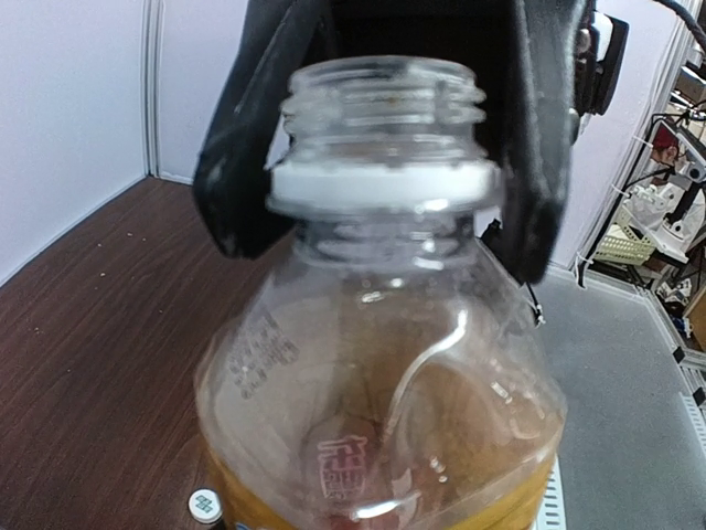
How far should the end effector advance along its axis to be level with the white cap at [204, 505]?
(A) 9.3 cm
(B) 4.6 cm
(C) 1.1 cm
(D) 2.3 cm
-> A
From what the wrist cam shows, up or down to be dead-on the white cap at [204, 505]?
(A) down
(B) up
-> A
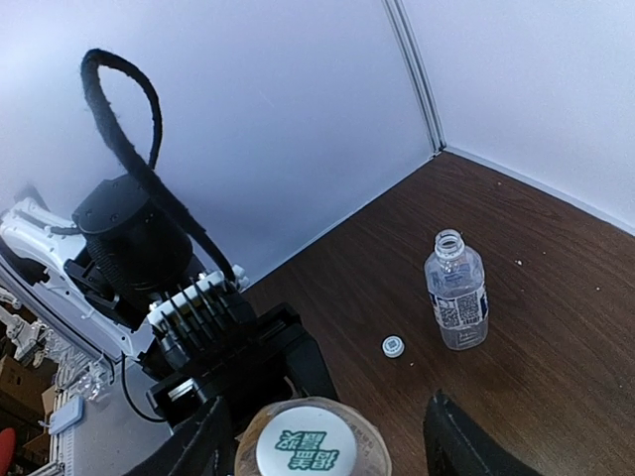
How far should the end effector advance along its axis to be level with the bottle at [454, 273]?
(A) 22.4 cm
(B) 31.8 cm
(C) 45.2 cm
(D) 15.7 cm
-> A
